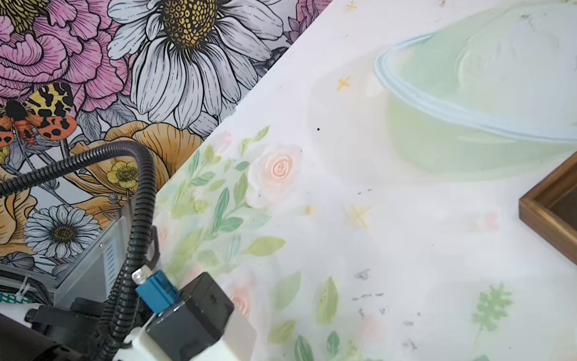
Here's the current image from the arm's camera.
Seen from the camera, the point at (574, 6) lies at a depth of 32.0 centimetres.
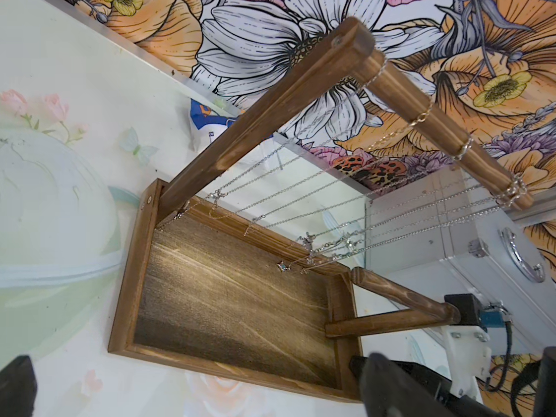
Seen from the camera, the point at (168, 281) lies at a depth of 32.2 centimetres.
